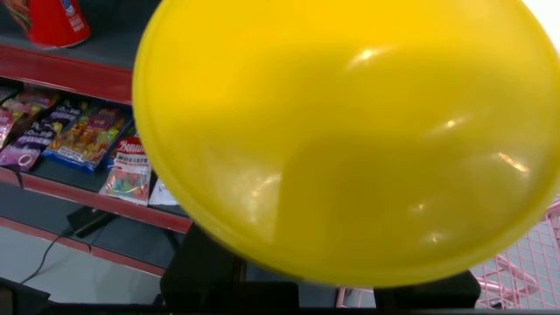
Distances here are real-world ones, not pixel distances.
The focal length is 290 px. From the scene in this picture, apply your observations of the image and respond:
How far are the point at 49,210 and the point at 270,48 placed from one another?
1.313 m

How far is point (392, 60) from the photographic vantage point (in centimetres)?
11.7

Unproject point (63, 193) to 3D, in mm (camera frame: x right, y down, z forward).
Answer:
(-546, 91, 726)

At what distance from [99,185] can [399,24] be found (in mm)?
775

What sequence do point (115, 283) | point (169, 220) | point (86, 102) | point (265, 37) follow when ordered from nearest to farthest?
point (265, 37)
point (169, 220)
point (86, 102)
point (115, 283)

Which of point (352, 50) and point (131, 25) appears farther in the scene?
point (131, 25)

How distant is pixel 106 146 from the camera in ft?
2.441

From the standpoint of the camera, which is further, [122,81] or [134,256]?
[134,256]

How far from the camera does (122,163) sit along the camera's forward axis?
70.7cm

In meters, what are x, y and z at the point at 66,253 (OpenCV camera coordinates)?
(-0.805, 0.364, 1.088)

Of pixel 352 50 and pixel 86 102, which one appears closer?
pixel 352 50

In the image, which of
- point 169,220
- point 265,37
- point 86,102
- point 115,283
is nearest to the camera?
point 265,37

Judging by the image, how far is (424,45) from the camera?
0.112 metres

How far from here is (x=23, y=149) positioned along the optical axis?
0.754 m

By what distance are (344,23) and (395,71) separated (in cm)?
3.0

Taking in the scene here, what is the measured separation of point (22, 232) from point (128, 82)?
47.08 inches

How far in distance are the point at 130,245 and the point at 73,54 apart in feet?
2.845

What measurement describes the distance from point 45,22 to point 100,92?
8.5 cm

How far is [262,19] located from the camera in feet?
0.376

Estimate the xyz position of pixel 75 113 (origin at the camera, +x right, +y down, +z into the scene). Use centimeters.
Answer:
(-58.8, -13.0, 82.9)

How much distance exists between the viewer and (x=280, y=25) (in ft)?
0.386

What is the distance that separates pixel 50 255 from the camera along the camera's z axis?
108.6 centimetres

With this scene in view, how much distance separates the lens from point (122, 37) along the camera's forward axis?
35.0 cm
